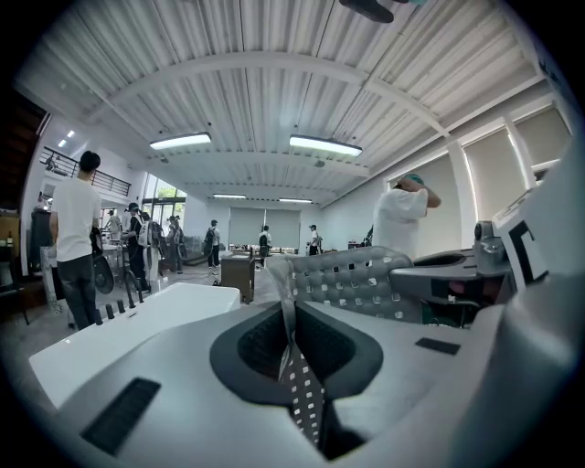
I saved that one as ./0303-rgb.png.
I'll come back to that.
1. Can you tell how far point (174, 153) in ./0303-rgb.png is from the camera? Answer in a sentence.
Point (174, 153) in ./0303-rgb.png has a depth from the camera of 2.25 m.
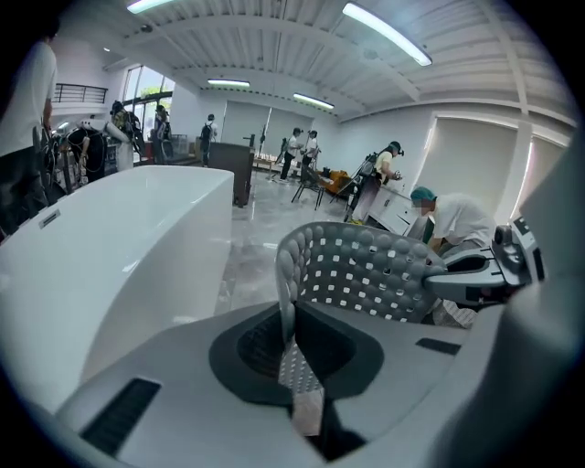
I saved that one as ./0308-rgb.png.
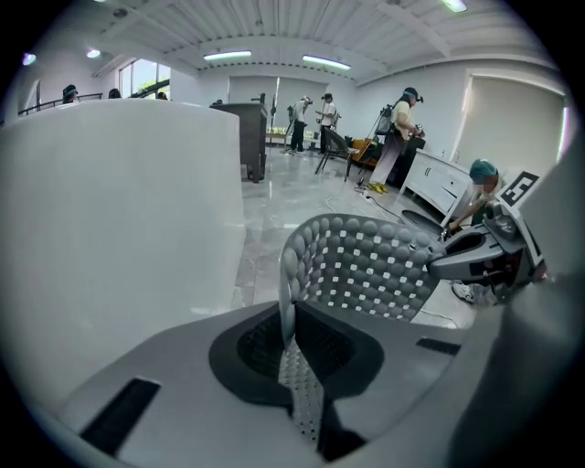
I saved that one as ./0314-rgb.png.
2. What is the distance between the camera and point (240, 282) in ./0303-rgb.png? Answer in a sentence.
From where the picture was taken, point (240, 282) in ./0303-rgb.png is about 2.03 m away.
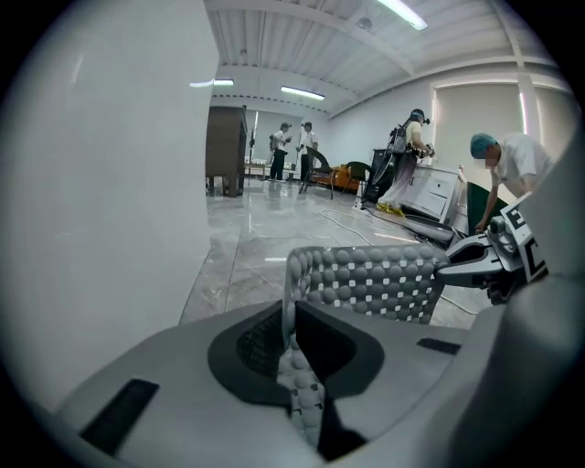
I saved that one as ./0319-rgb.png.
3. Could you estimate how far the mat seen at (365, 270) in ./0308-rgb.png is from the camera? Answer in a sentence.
As far as I can tell, the mat seen at (365, 270) in ./0308-rgb.png is 0.17 m from the camera.
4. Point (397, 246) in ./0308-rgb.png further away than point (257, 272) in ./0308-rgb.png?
No
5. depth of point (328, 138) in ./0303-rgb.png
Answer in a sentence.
Seen from the camera, point (328, 138) in ./0303-rgb.png lies at a depth of 2.07 m.
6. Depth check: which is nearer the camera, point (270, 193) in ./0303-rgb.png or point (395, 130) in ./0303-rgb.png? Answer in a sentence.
Between point (395, 130) in ./0303-rgb.png and point (270, 193) in ./0303-rgb.png, the nearer to the camera turns out to be point (395, 130) in ./0303-rgb.png.
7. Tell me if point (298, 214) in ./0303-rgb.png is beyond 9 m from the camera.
No
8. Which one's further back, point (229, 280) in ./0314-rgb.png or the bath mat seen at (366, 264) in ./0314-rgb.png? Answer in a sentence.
Out of point (229, 280) in ./0314-rgb.png and the bath mat seen at (366, 264) in ./0314-rgb.png, the one further from the camera is point (229, 280) in ./0314-rgb.png.
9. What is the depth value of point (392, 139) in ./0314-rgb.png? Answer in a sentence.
From the lens, point (392, 139) in ./0314-rgb.png is about 1.28 m away.
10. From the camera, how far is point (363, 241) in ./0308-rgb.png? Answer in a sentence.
Point (363, 241) in ./0308-rgb.png has a depth from the camera of 0.17 m.
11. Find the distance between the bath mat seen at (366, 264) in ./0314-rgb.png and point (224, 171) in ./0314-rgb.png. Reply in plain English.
Straight-line distance, the bath mat seen at (366, 264) in ./0314-rgb.png to point (224, 171) in ./0314-rgb.png: 0.42 m.
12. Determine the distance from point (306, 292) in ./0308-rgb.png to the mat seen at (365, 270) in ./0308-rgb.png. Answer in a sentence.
The real-world distance between point (306, 292) in ./0308-rgb.png and the mat seen at (365, 270) in ./0308-rgb.png is approximately 0.09 m.
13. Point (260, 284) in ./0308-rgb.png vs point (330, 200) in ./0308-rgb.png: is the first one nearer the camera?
Yes
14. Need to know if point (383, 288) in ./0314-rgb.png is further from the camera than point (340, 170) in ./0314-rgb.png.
No
